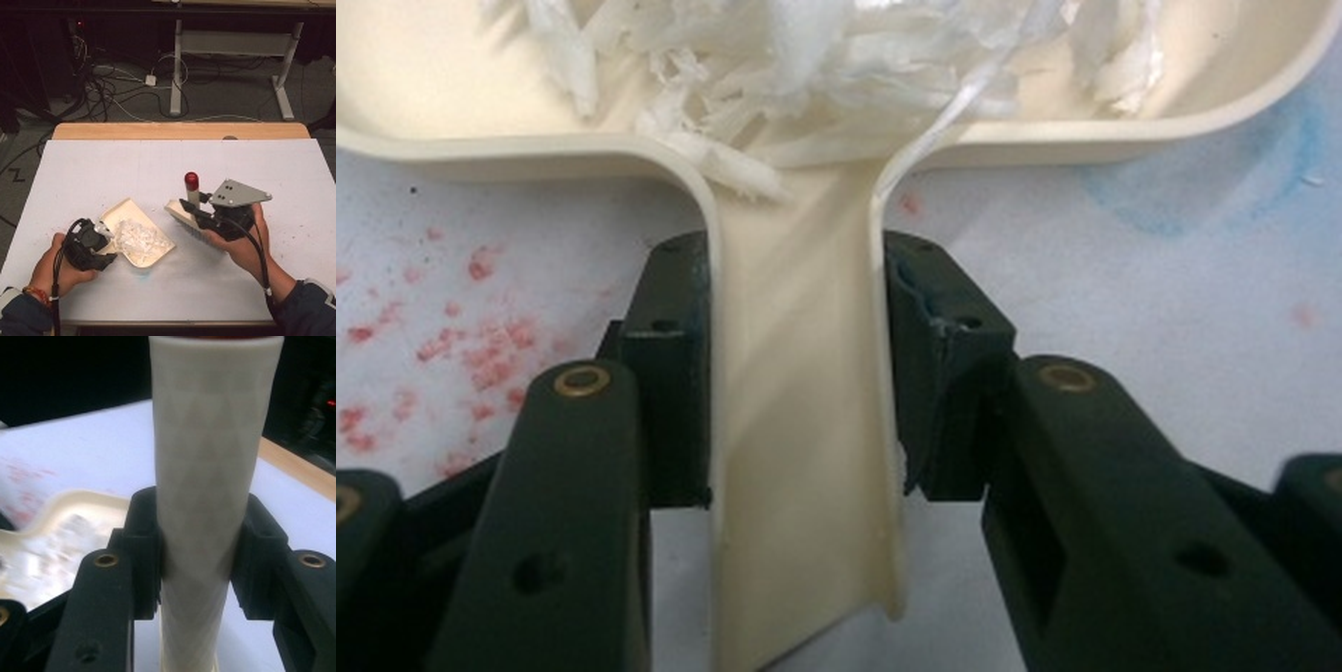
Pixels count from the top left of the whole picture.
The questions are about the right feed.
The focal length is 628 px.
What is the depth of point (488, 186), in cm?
11.3
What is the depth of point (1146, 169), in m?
0.111
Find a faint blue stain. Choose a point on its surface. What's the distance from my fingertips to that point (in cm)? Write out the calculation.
Where the fingertips would meet: at (787, 299), depth ≈ 10.8 cm
Faint blue stain: at (1208, 196), depth ≈ 11.0 cm
Forward = object depth − fingertip depth = 11.0 − 10.8 = 0.2 cm
Right of the fingertips ≈ 7.5 cm
Down from the fingertips ≈ -1.8 cm
Straight-line distance = √(forward² + right² + down²) = √(0.2² + 7.5² + (-1.8)²) = 7.7 cm
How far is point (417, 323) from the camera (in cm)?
11.3
